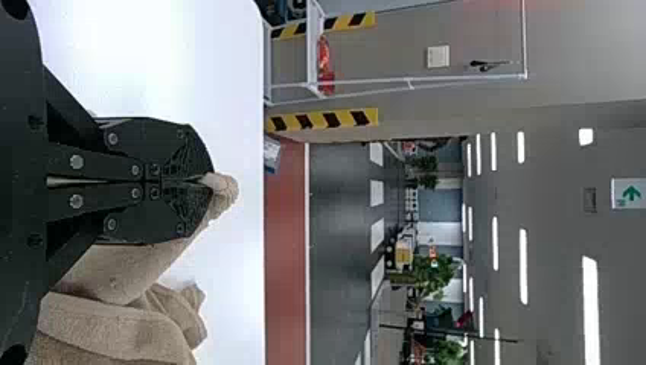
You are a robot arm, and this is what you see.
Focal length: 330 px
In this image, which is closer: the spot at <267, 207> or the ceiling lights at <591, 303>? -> That's the spot at <267, 207>.
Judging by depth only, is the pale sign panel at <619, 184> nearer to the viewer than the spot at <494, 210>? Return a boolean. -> True
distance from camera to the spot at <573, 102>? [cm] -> It's roughly 171.9 cm from the lens.
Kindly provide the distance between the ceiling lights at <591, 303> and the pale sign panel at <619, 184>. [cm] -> Just about 157.6 cm.
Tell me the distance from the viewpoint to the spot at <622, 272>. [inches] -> I'd estimate 111.6 in.
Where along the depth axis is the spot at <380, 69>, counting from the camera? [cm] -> Approximately 204.0 cm.
